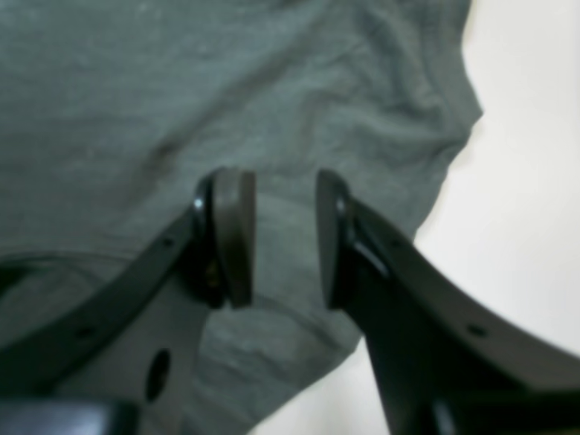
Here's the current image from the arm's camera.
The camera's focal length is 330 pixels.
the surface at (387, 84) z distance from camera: 21.2 cm
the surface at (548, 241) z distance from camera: 22.0 cm
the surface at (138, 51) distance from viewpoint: 18.9 cm
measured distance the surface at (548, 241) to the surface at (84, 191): 28.8 cm
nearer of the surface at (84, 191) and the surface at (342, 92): the surface at (84, 191)
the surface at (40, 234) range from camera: 17.2 cm
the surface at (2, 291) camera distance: 16.2 cm
